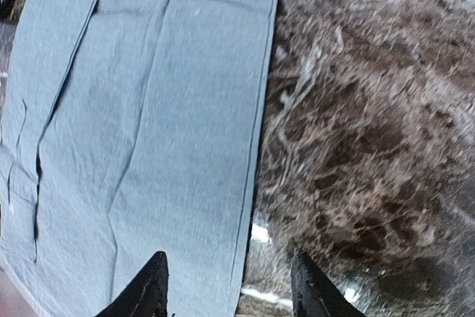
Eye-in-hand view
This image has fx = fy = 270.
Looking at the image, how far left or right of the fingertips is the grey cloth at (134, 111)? 59 millimeters to the left
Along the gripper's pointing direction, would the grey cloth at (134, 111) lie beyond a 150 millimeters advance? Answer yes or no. no
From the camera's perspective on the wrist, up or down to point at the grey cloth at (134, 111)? up
